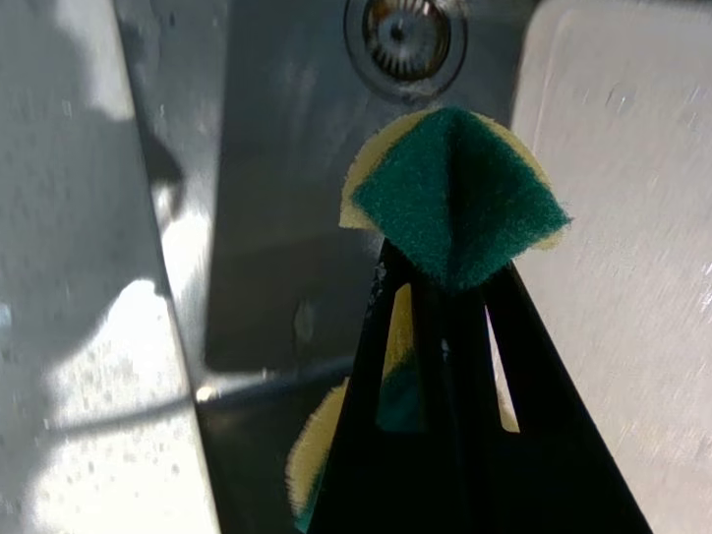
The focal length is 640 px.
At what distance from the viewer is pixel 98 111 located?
258 mm

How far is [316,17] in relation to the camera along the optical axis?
51.8cm

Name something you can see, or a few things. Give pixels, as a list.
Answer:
- sponge (448, 195)

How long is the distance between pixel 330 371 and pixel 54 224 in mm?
317

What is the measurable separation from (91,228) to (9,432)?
0.279ft

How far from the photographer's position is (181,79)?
479 millimetres

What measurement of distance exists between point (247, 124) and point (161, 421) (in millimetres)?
288

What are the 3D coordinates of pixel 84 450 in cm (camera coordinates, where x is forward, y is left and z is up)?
(26.5, 11.1, -7.5)

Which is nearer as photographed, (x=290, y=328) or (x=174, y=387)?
(x=174, y=387)

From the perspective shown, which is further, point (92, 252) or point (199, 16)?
point (199, 16)

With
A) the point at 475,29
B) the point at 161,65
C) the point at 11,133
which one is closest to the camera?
the point at 11,133

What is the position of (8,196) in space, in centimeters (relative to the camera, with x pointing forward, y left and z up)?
(24.7, 13.2, 2.7)

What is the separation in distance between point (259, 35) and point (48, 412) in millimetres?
342

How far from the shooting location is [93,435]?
26.6cm

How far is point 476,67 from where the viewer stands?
589mm

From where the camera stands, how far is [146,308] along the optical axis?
0.890 feet

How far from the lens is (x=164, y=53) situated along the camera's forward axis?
471 millimetres

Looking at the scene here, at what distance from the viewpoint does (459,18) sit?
1.882 ft
